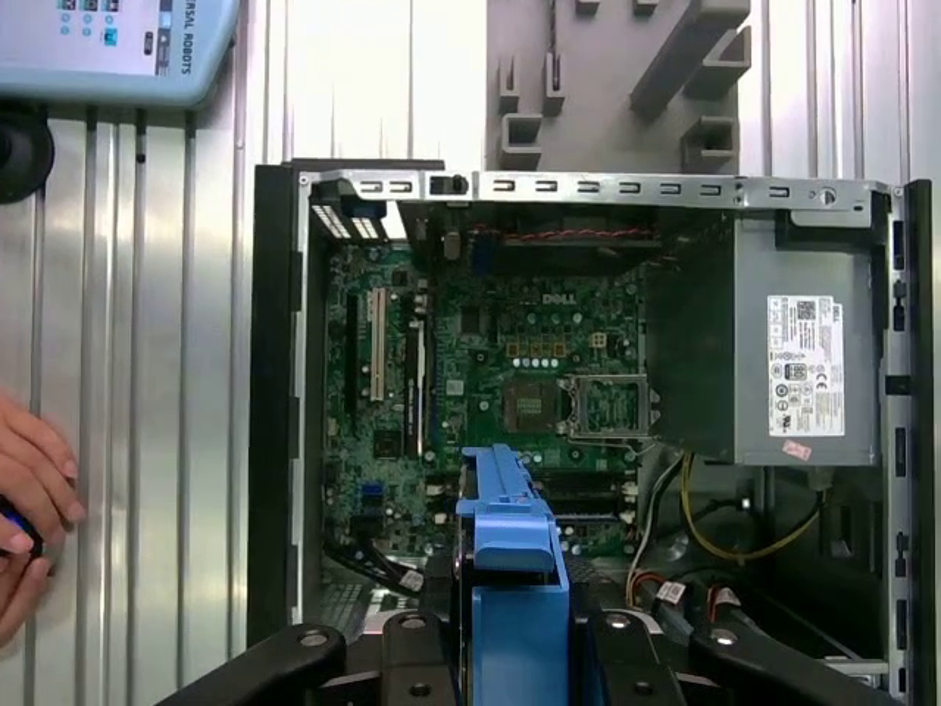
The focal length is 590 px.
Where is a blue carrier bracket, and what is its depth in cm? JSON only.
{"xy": [518, 617], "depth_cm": 12.5}
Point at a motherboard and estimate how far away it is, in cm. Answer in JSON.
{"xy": [452, 359], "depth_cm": 45.5}
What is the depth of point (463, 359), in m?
0.455
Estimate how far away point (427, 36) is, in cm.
48.3
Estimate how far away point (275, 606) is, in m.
0.291
